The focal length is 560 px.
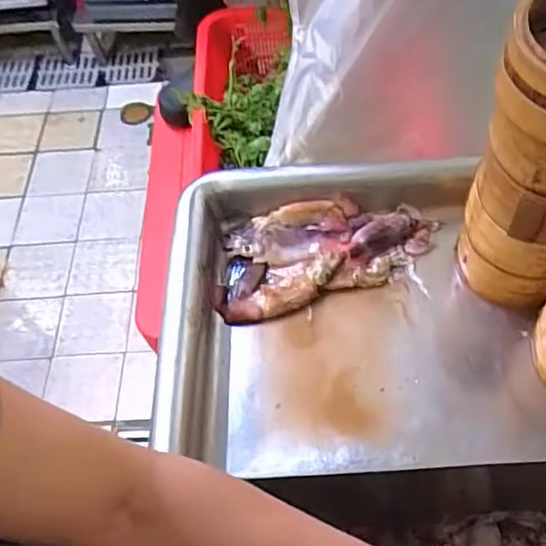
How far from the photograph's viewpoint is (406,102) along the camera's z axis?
25.55 inches

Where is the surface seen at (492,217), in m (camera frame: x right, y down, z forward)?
(0.224, -0.057, 0.553)

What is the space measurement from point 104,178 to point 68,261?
1.237 ft

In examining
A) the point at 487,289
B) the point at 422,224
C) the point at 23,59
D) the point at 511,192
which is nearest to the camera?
the point at 511,192

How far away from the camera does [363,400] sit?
587 millimetres

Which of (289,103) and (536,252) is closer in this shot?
(536,252)

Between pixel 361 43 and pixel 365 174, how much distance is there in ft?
0.50

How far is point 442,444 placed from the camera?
0.55 meters

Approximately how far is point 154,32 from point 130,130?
38.7 centimetres

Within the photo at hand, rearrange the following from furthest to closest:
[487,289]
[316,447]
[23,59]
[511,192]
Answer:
[23,59] → [487,289] → [316,447] → [511,192]

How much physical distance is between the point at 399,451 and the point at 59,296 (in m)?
1.45

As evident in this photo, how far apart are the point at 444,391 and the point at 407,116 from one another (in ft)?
1.05

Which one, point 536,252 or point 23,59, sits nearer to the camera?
point 536,252

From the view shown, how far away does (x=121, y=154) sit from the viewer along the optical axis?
215.1 centimetres

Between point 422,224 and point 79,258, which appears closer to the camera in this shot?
point 422,224

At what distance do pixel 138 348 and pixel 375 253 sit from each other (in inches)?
44.15

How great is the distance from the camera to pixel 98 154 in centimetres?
216.4

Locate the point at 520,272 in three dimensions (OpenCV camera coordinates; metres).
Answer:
(0.267, -0.001, 0.574)

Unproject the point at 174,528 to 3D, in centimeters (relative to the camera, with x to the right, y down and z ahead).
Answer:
(-5.9, 15.7, 33.8)

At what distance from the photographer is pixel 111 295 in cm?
175.9

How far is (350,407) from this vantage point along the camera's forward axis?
585mm

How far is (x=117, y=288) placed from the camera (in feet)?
6.01

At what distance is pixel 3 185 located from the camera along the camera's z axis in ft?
7.28
